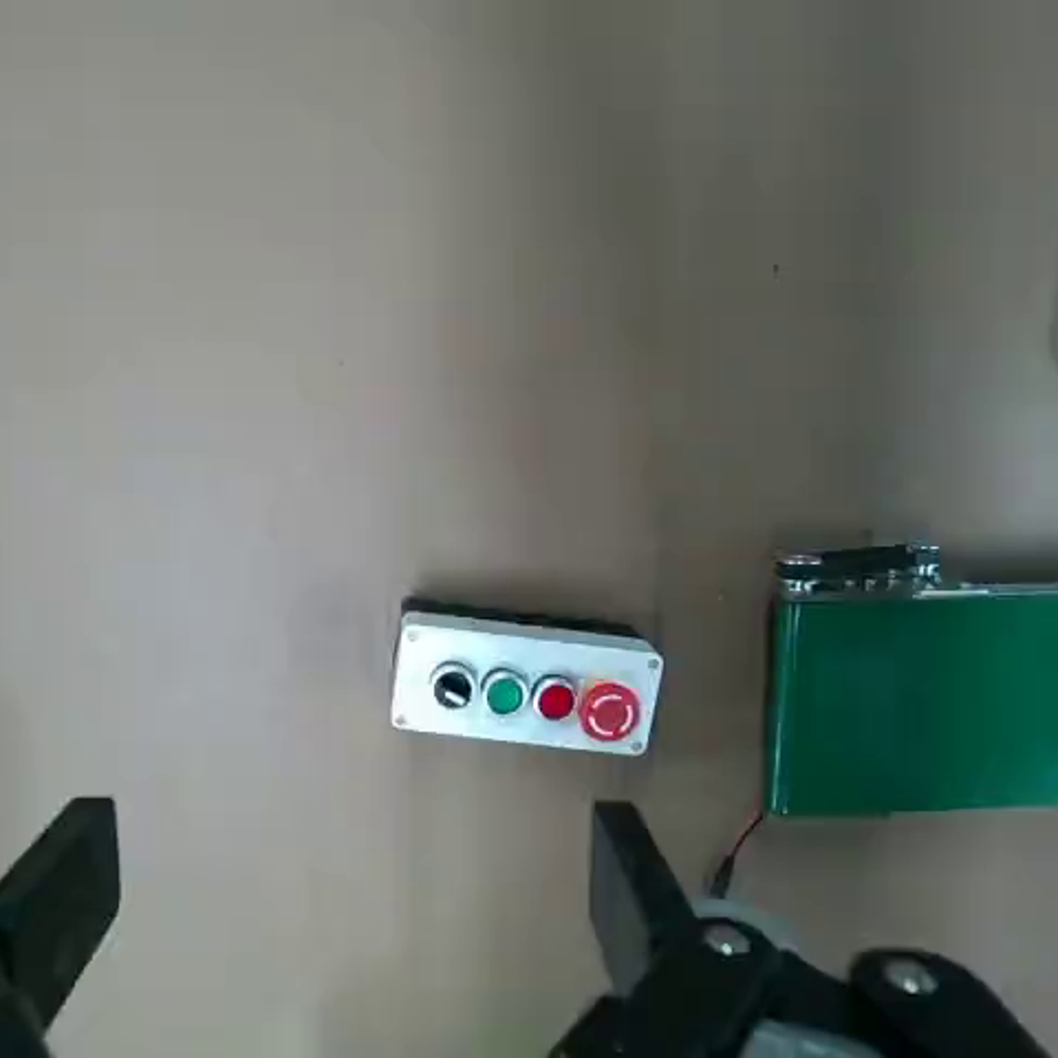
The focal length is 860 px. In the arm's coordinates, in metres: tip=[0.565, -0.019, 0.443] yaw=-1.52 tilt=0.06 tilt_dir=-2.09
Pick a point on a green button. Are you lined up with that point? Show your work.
Green button: pixel (505, 693)
Spot straight below the gripper: (370, 512)
Gap right in the picture ≈ 0.085 m
Gap up in the picture ≈ -0.107 m
Picture right, in the arm's axes = (cos(yaw), sin(yaw)) = (cos(-1.52), sin(-1.52)) = (0.051, -0.999)
Picture up, in the arm's axes = (-sin(yaw), cos(yaw)) = (0.999, 0.051)
Move = gap right * picture right + gap up * picture up = 0.085 * (0.051, -0.999) + (-0.107) * (0.999, 0.051) = (-0.103, -0.090) m
Goal = tip + move = (0.565, -0.019) + (-0.103, -0.090) = (0.462, -0.109) m
Length of the move = sqrt((-0.103)^2 + (-0.090)^2) = 0.137 m
Lined up (within 0.02 m)? 0.137 >= 0.02, so no
